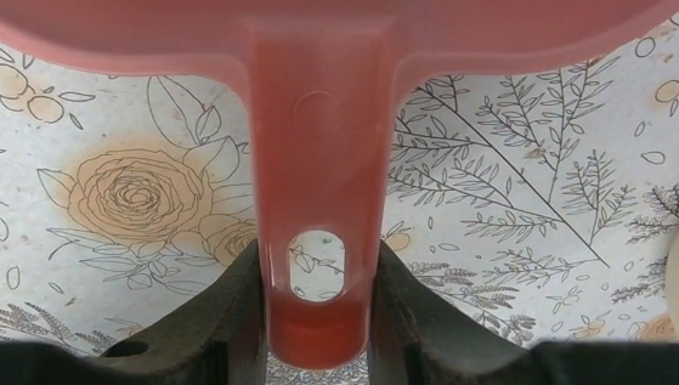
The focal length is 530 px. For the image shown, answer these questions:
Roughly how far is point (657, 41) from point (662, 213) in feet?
0.285

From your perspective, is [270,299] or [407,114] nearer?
[270,299]

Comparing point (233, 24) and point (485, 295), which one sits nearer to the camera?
point (233, 24)

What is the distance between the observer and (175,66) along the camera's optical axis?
8.9cm

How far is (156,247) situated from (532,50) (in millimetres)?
130

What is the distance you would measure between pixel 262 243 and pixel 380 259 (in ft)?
0.096

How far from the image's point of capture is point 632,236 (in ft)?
0.706

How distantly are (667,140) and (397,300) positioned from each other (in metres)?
0.132

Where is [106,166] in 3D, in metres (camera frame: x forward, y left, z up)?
(0.143, 0.065, 0.007)

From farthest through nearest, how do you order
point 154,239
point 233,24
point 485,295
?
point 485,295, point 154,239, point 233,24

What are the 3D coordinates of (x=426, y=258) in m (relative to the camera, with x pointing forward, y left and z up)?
(0.202, -0.033, -0.025)

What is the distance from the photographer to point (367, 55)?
0.302 feet

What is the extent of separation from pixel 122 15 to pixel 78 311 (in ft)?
0.453

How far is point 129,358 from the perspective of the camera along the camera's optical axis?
67 millimetres

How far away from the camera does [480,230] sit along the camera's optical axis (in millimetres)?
195

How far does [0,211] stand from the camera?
148mm

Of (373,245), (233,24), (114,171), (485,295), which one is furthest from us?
(485,295)

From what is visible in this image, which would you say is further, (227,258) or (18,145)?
(227,258)

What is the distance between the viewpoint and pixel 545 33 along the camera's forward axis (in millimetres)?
92

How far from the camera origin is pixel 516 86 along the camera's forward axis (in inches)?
5.87

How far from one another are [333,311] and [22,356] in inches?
3.60

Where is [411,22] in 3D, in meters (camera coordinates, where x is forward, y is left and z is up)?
(0.093, -0.013, 0.030)

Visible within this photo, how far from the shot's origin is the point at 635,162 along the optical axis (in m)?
0.182
